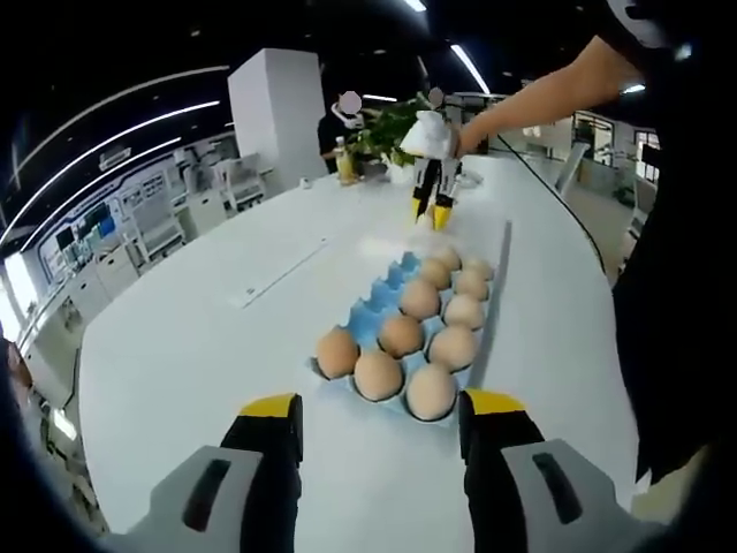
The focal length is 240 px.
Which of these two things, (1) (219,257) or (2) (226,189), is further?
(2) (226,189)

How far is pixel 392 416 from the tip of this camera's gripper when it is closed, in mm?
99

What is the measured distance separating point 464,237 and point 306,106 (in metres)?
3.416

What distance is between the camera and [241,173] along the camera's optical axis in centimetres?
223.9

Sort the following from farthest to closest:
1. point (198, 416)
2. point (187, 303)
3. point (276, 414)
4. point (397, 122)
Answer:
point (397, 122) > point (187, 303) > point (198, 416) > point (276, 414)

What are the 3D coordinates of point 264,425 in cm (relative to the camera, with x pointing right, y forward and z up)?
(-4.1, 7.3, -5.4)

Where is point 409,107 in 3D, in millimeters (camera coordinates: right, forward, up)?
(117, 661, 581)

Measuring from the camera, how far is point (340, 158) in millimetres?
882

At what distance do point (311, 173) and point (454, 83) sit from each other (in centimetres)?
382.8

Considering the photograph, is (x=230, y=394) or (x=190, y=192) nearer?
(x=230, y=394)

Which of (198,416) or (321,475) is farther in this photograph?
(198,416)

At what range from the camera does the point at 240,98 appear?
7.786 feet

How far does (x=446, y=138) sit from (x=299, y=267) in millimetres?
332

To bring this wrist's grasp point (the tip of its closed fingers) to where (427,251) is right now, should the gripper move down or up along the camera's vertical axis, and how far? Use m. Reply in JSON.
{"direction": "up", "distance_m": 0.098}

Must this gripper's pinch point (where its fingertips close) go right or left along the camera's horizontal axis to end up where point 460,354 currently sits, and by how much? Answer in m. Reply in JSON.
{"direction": "right", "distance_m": 0.075}

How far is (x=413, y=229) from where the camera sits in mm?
501

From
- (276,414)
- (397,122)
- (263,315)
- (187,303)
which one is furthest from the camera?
(397,122)

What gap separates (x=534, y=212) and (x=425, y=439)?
2.033 ft

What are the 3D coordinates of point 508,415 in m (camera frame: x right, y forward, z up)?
(0.049, 0.069, -0.049)

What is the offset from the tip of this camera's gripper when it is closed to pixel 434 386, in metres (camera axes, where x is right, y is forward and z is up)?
(0.048, 0.045, -0.030)

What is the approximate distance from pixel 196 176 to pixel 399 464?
11.244 feet

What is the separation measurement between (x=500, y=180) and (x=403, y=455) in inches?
39.38

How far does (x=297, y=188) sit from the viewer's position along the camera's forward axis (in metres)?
1.122

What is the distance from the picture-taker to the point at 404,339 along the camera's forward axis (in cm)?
21.5

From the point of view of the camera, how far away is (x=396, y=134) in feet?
2.243

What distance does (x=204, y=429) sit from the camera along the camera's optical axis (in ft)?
0.585

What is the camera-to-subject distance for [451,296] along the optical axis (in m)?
0.261
